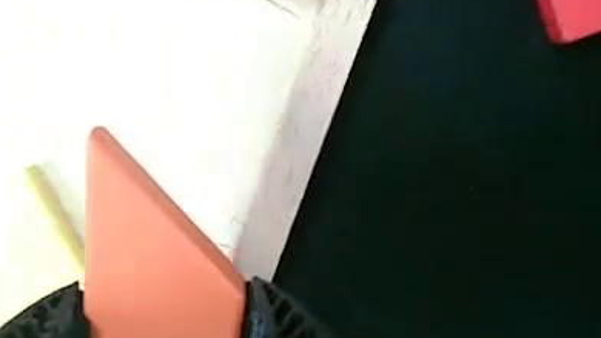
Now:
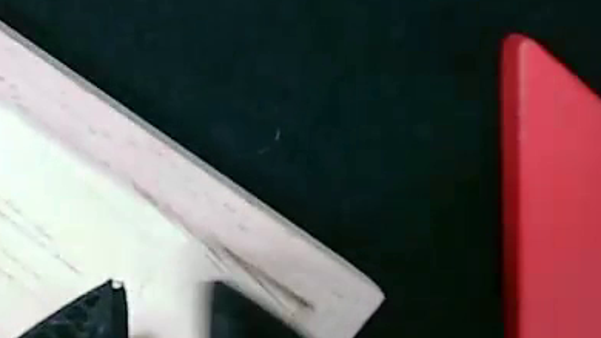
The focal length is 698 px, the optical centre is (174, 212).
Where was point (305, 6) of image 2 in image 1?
out of view
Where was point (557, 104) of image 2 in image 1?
out of view
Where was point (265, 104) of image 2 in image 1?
out of view
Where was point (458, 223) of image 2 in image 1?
out of view
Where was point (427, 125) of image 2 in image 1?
out of view
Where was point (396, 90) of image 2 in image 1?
out of view
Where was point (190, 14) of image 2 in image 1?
out of view
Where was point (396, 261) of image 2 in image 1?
out of view
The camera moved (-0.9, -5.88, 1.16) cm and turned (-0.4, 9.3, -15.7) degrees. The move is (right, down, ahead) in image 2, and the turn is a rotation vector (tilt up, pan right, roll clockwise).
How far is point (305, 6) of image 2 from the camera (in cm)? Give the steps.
Match in image 1: out of view, so can't triangulate
Estimated depth: about 13.4 cm
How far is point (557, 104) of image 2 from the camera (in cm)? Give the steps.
Match in image 1: out of view, so can't triangulate
Estimated depth: about 13.4 cm
